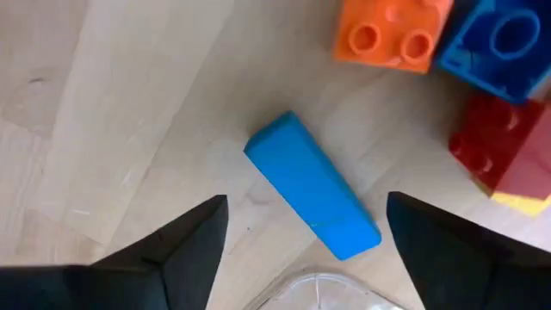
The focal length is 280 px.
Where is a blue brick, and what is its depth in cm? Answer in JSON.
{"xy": [499, 39], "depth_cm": 8.7}
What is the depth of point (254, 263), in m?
0.16
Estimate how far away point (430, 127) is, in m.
0.12
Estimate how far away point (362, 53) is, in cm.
8.8
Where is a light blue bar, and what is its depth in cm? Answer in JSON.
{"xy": [312, 185], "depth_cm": 11.8}
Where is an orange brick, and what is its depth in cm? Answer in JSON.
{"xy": [392, 34], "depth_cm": 8.6}
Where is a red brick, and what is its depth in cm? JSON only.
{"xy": [508, 151], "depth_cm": 9.4}
